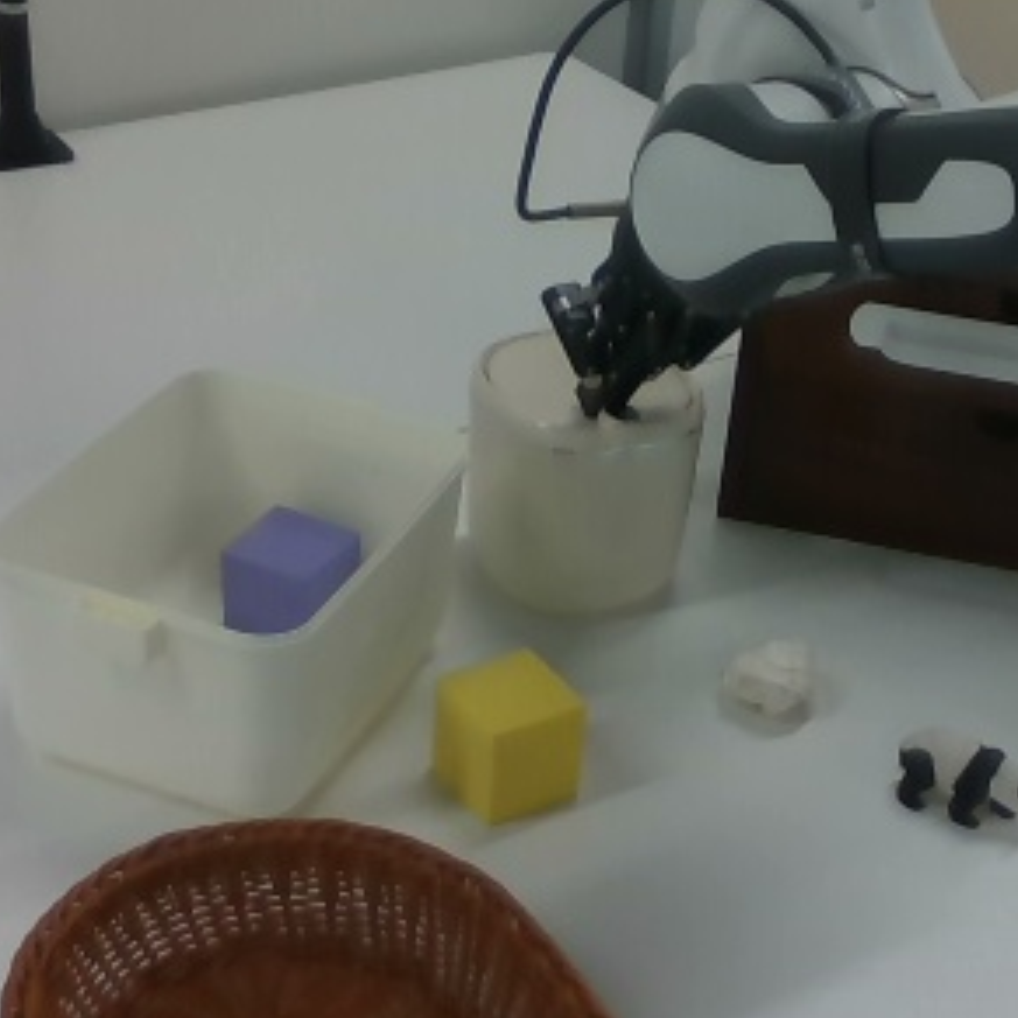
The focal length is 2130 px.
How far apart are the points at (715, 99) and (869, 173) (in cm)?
10.1
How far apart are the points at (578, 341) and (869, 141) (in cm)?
34.3
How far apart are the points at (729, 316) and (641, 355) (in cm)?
5.6
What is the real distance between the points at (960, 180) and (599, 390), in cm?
43.0
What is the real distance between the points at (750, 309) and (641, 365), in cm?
7.0
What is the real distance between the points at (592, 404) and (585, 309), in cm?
8.8
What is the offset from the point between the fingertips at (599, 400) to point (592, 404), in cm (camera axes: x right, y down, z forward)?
-0.4, 0.3, -1.7
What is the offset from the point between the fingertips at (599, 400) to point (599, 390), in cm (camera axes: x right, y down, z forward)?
0.0, -0.4, -2.7
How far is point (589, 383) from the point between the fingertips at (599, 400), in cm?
3.3
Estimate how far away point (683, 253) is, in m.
0.93
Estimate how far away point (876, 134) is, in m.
0.85
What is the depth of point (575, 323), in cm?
115.3
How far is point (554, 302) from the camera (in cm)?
115.3
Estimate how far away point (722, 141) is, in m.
0.91
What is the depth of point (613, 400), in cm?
125.1
